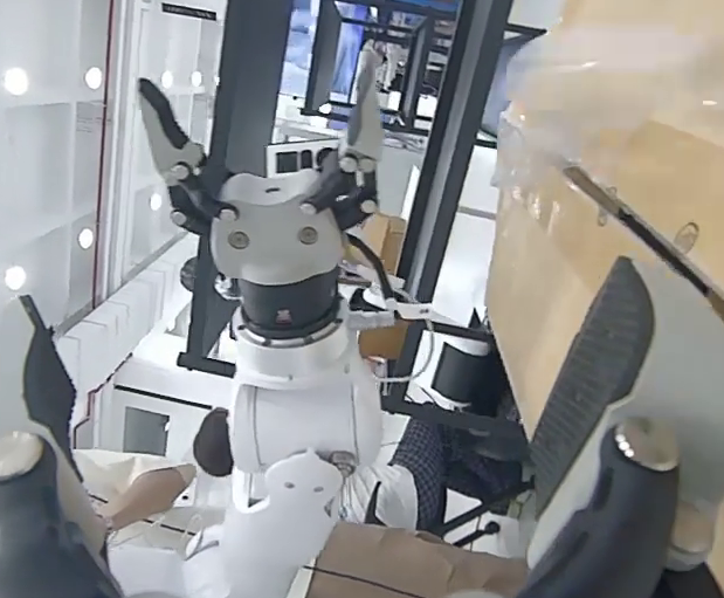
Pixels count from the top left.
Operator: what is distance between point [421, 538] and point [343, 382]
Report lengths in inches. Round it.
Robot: Roughly 31 inches.
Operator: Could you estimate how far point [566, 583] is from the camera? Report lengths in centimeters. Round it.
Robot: Roughly 7 centimeters.
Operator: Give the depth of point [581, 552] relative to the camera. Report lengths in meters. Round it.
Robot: Roughly 0.07 meters.
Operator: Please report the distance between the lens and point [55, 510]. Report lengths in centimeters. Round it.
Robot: Roughly 7 centimeters.
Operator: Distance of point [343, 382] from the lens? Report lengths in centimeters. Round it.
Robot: Roughly 36 centimeters.
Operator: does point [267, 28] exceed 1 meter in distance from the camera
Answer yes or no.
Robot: No.
